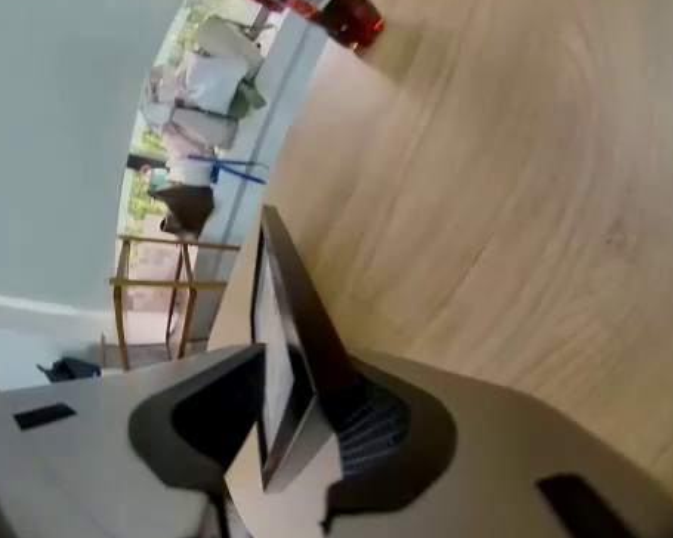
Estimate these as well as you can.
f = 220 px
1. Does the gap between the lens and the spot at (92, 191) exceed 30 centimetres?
Yes
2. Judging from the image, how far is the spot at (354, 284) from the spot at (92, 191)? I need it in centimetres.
Looks like 114.0 centimetres.
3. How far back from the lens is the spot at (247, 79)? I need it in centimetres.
It's 52.8 centimetres away.
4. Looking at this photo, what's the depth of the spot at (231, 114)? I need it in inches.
The spot at (231, 114) sits about 23.3 inches away.
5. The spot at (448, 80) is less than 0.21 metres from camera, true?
Yes
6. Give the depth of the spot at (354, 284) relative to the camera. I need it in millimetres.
Somewhere near 182 millimetres.
